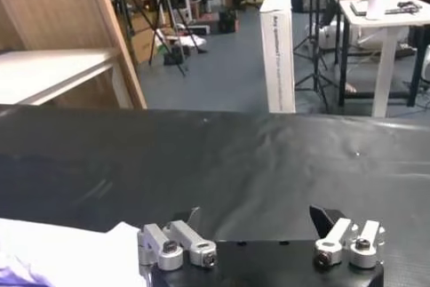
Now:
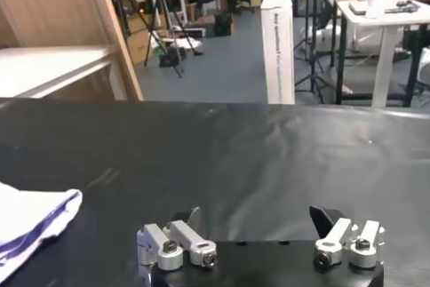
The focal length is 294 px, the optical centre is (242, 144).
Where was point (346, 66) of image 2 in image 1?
[351, 63]
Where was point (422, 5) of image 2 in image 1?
[424, 5]
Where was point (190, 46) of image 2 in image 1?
[194, 44]
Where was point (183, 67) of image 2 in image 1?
[187, 65]
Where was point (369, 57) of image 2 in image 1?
[373, 54]
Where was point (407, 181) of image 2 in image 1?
[390, 196]
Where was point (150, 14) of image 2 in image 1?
[154, 12]
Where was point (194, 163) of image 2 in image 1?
[185, 174]
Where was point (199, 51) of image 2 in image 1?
[203, 49]
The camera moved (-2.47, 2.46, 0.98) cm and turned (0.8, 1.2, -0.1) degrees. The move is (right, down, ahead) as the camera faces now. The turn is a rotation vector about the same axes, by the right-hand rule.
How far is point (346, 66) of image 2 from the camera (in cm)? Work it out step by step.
Match in image 1: (351, 63)
Lens distortion: small
With the camera's turn undone = (351, 63) rotated by (-0.8, -1.2, 0.1) degrees = (344, 68)
Disparity in x = 344 - 346 = -2 px, too small to triangulate
Estimated depth: about 305.4 cm
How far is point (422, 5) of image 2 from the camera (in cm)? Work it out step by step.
Match in image 1: (424, 5)
Lens distortion: small
With the camera's turn undone = (424, 5) rotated by (-0.8, -1.2, 0.1) degrees = (415, 12)
Disparity in x = 415 - 422 = -7 px, too small to triangulate
Estimated depth: about 123.6 cm
